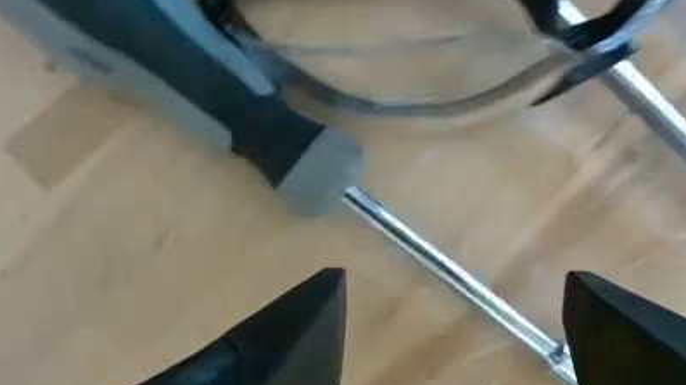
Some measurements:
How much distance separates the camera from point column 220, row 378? 7 centimeters
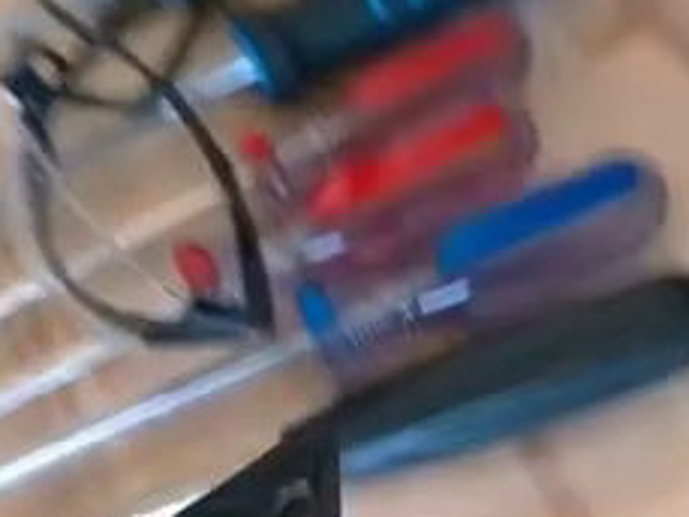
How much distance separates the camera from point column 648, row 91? 31 centimeters
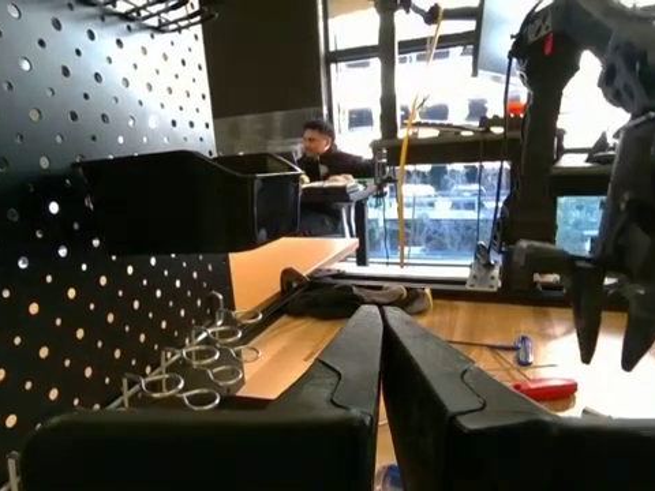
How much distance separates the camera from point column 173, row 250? 24 centimeters
